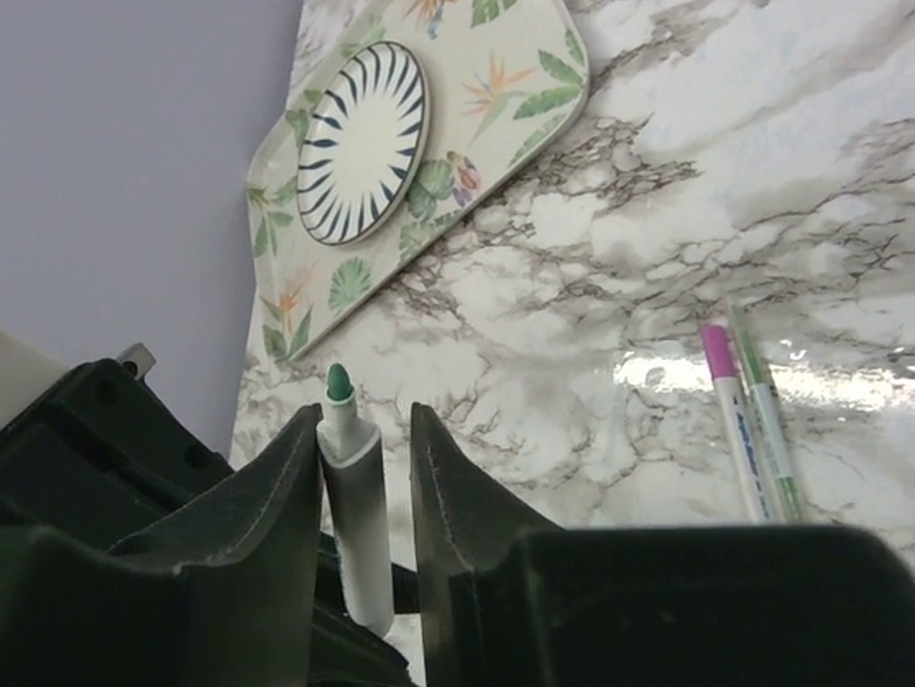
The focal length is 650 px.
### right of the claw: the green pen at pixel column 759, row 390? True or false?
True.

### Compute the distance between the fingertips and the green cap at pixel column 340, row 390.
About 23 mm.

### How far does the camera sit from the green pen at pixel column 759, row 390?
About 333 mm.

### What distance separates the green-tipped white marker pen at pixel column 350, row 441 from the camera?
About 131 mm.

